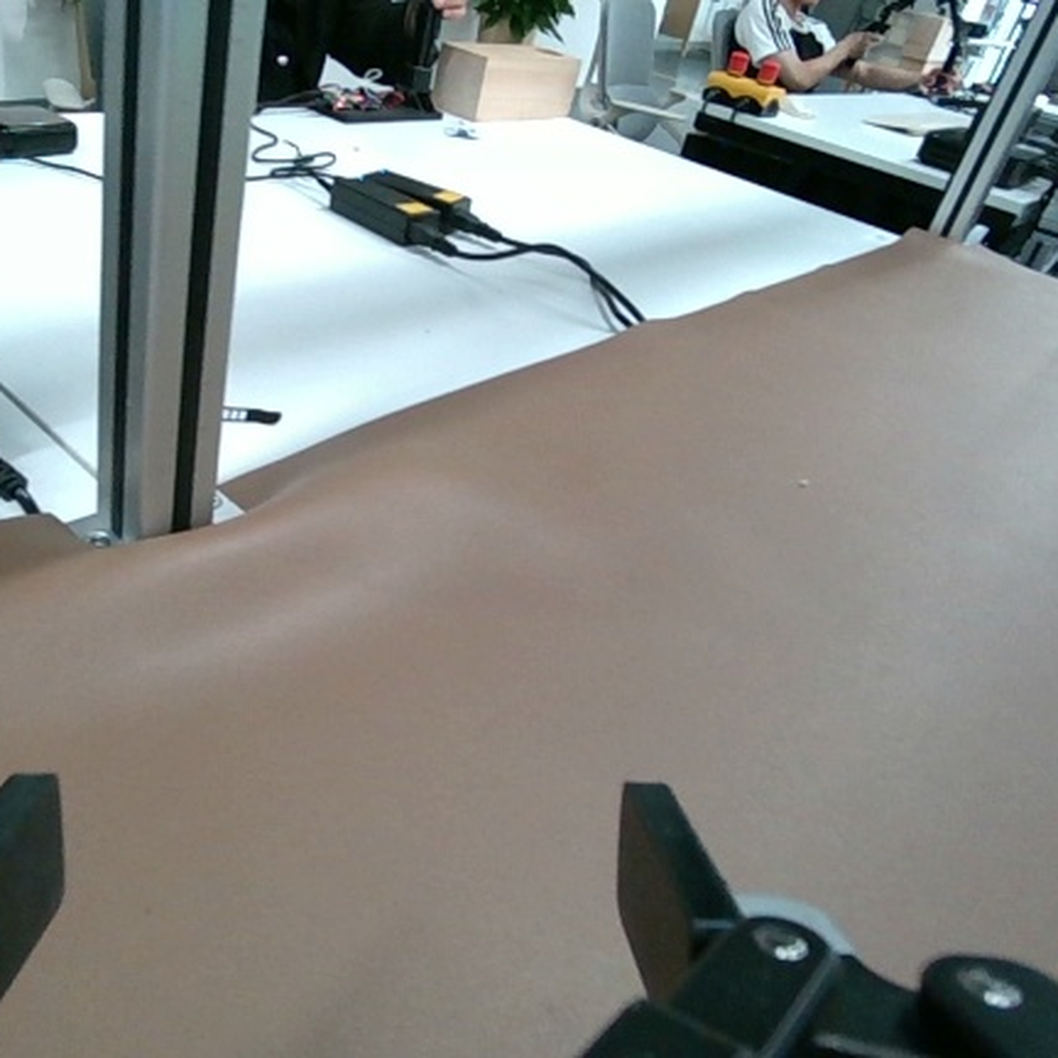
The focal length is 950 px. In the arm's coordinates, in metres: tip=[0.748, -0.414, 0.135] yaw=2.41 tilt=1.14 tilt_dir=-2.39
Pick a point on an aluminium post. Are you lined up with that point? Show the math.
Aluminium post: pixel (175, 202)
Where the gripper would land if it went straight down: below the picture
Gap right in the picture ≈ -0.076 m
Gap up in the picture ≈ 0.229 m
Picture right, in the arm's axes = (cos(yaw), sin(yaw)) = (cos(2.41), sin(2.41)) = (-0.744, 0.668)
Picture up, in the arm's axes = (-sin(yaw), cos(yaw)) = (-0.668, -0.744)
Move = gap right × picture right + gap up × picture up = -0.076 × (-0.744, 0.668) + 0.229 × (-0.668, -0.744) = (-0.096, -0.221) m
New position = tip + move = (0.748, -0.414) + (-0.096, -0.221) = (0.652, -0.635) m
Distance to move = √((-0.096)² + (-0.221)²) = 0.241 m
Lined up (within 0.02 m)? 0.241 ≥ 0.02, so no
